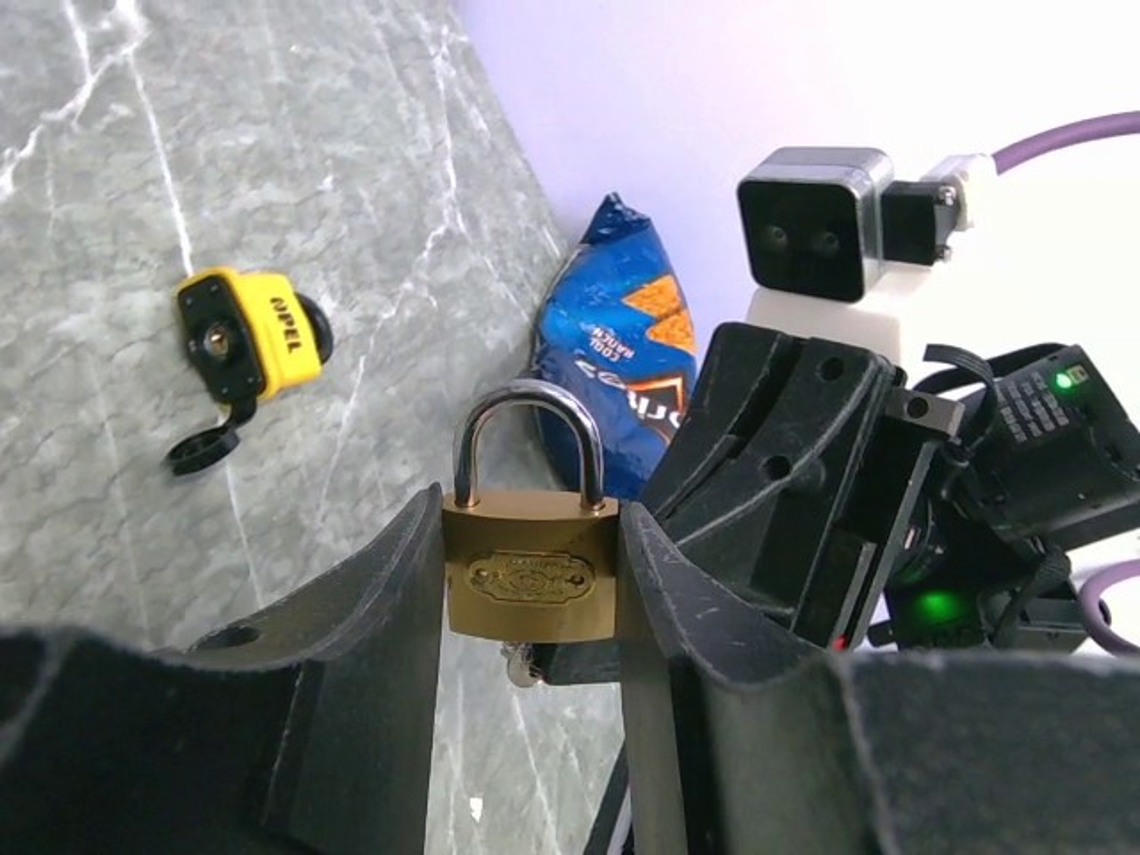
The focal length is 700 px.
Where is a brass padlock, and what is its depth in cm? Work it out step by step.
Position in the image: (531, 553)
Endpoints: (444, 511), (617, 511)
Size in pixels = 617 - 444 = 173 px
Actual size ~ 3.5 cm
Distance from the camera = focal length * actual size / size in pixels = 700 * 3.5 / 173 = 14.2 cm
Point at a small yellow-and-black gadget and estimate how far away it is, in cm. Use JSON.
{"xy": [259, 339], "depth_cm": 24.8}
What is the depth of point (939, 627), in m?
0.28
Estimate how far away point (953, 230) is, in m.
0.20
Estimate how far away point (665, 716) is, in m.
0.07
